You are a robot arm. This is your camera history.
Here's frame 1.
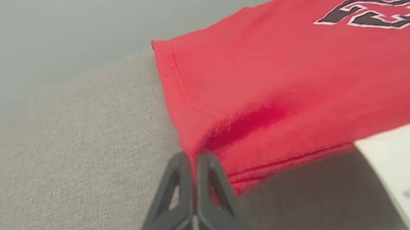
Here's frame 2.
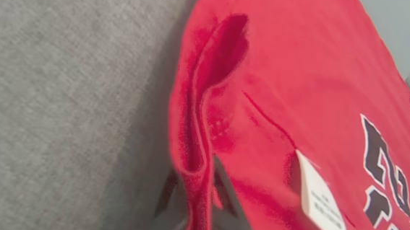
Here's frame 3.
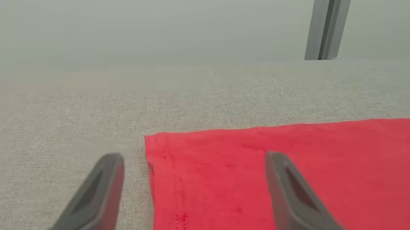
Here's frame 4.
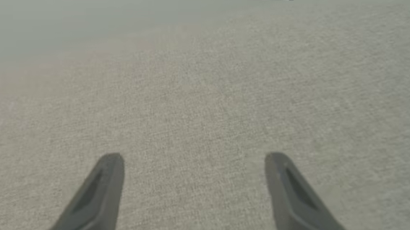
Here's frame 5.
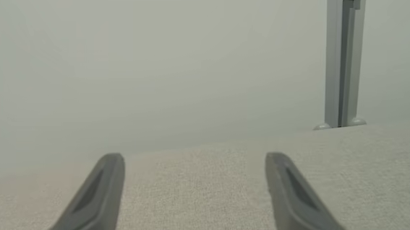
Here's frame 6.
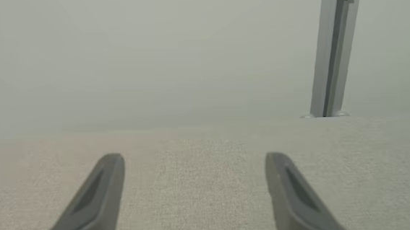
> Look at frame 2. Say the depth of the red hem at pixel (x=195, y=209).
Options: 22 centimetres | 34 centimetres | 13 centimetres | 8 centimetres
8 centimetres
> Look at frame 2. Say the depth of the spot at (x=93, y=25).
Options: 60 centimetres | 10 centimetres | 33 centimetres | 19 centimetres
10 centimetres
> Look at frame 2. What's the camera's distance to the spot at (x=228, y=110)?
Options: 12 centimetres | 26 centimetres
12 centimetres
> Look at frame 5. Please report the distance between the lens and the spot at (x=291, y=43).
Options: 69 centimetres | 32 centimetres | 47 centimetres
69 centimetres
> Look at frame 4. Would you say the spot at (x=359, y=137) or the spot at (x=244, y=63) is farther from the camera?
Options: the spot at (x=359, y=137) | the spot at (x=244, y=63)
the spot at (x=244, y=63)
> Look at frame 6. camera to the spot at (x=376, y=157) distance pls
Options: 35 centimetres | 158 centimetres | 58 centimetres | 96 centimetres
35 centimetres
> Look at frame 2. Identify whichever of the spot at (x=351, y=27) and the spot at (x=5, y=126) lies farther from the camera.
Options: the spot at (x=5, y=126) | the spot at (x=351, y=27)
the spot at (x=351, y=27)
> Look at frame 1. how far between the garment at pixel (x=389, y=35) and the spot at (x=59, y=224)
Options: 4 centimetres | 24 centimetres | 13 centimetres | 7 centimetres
24 centimetres
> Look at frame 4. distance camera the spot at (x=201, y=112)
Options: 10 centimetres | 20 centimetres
20 centimetres
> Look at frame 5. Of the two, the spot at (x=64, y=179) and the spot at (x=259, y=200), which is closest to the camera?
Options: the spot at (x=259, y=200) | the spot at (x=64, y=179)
the spot at (x=259, y=200)
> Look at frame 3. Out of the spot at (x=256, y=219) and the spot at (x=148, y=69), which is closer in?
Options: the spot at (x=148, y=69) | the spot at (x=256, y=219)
the spot at (x=256, y=219)
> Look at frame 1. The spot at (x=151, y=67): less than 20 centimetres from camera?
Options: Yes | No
No
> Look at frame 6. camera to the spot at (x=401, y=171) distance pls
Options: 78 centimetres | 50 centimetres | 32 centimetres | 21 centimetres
32 centimetres
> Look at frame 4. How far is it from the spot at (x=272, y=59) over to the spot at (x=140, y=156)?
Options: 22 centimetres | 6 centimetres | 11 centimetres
11 centimetres
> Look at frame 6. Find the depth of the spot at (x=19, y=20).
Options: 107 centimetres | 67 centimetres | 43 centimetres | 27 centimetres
67 centimetres
